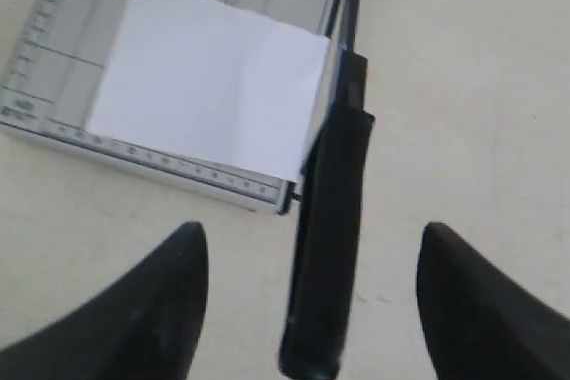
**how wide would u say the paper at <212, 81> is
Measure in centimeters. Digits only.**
13

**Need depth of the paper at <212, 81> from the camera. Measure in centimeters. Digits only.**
32

